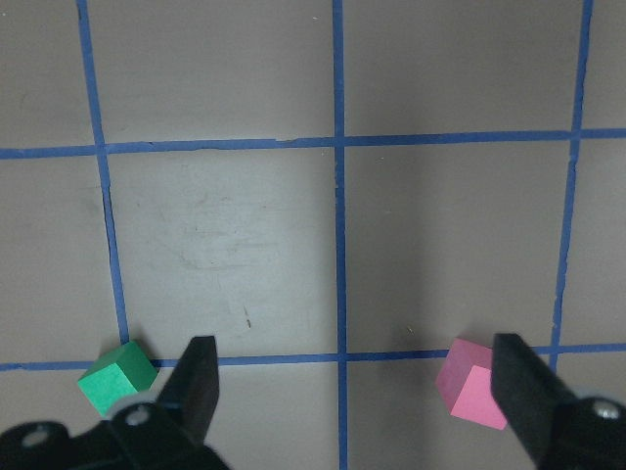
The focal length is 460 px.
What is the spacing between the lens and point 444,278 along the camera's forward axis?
49.1 cm

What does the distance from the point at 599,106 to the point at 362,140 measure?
23.7cm

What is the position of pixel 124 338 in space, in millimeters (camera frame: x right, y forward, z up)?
(-215, 501, -115)

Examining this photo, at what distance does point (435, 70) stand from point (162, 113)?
0.882 ft

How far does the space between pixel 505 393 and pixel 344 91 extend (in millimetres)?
364

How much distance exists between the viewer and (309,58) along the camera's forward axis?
0.439 m

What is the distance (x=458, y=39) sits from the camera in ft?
1.434

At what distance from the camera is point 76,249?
477 millimetres

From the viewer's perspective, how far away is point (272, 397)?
519 mm

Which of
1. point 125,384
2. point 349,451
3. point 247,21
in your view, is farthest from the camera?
point 349,451

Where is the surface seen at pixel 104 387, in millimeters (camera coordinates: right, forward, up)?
(-219, 462, -156)

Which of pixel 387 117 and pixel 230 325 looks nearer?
pixel 387 117

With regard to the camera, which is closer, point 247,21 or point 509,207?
point 247,21

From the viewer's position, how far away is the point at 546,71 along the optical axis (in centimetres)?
44.5

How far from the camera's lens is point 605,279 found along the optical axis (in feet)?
1.622

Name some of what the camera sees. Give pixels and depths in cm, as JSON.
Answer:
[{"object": "green cube", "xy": [116, 377], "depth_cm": 46.1}, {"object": "pink cube", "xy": [472, 381], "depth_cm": 45.5}]

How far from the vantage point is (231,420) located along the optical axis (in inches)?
20.67

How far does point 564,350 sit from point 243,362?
361mm
